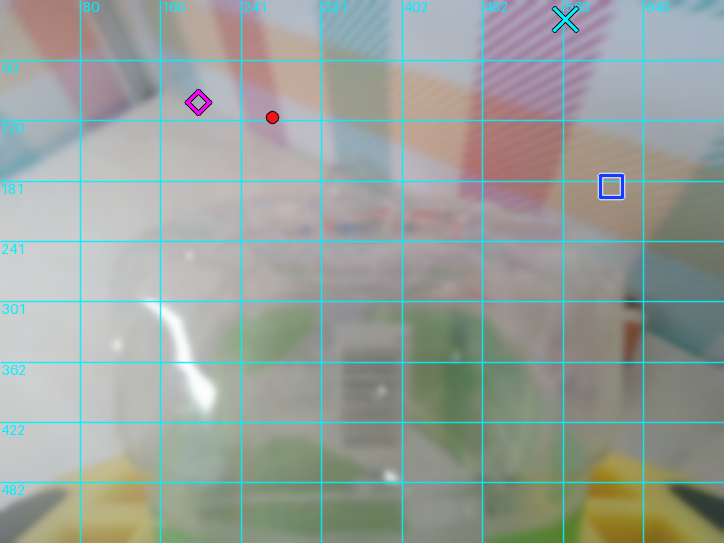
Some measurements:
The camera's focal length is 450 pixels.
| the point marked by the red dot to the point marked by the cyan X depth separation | 30.0 cm. |
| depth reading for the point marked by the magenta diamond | 69.8 cm. |
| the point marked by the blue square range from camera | 35.2 cm. |
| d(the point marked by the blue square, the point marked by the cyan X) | 13.2 cm. |
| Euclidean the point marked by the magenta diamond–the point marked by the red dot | 18.1 cm. |
